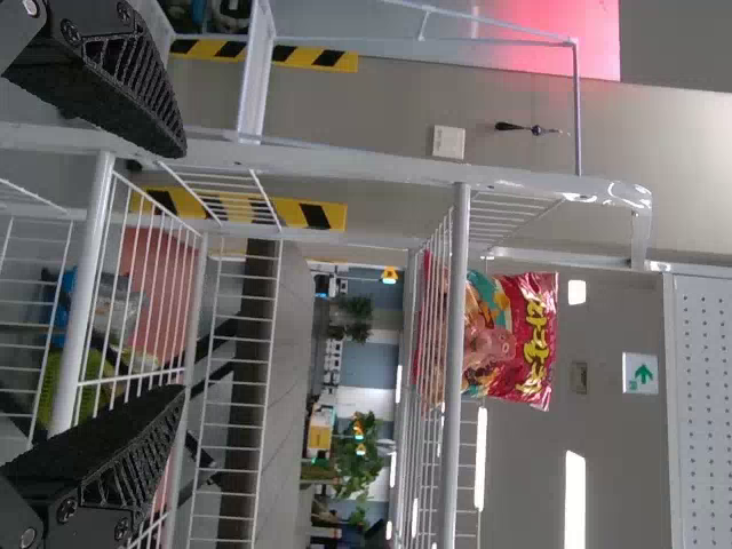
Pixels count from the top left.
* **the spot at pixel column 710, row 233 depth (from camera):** 1.65 metres.
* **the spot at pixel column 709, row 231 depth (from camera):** 1.65 metres.
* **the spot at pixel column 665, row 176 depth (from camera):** 1.69 metres.
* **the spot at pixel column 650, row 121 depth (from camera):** 1.74 metres.
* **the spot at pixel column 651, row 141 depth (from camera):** 1.72 metres.
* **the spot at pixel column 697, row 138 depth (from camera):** 1.72 metres.
